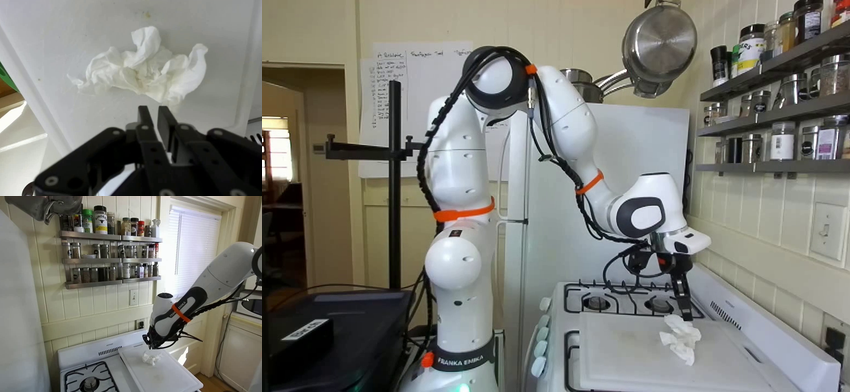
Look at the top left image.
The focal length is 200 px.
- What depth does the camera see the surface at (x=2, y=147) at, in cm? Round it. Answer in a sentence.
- The distance between the lens and the surface at (x=2, y=147) is 89 cm.
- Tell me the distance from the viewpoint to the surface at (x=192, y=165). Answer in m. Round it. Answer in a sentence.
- Along the camera's viewing axis, the surface at (x=192, y=165) is 0.10 m out.
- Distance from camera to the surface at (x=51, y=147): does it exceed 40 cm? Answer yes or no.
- yes
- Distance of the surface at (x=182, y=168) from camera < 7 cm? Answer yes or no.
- no
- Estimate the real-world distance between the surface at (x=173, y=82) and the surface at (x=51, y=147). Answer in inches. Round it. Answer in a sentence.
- Going straight from the surface at (x=173, y=82) to the surface at (x=51, y=147) covers 26 in.
